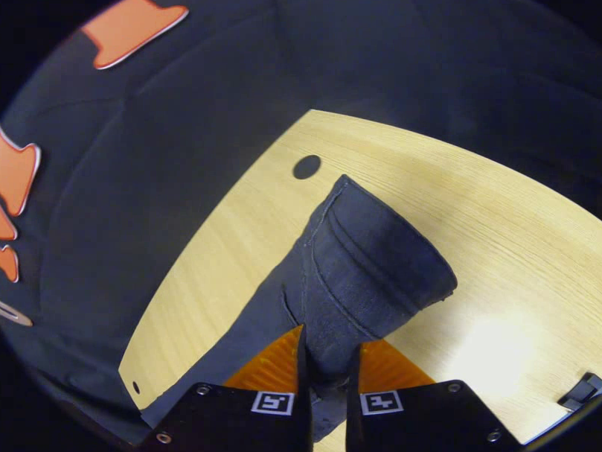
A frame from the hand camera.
If I'm looking through this camera, how far away is pixel x=159, y=174? Measure in cm. Digits only.
=> 36.0
If I'm looking through this camera, how far away is pixel x=306, y=218? Measure in cm. Digits only.
=> 35.0
If I'm looking through this camera, how far away is pixel x=400, y=56? Measure in cm. Digits only.
=> 41.0
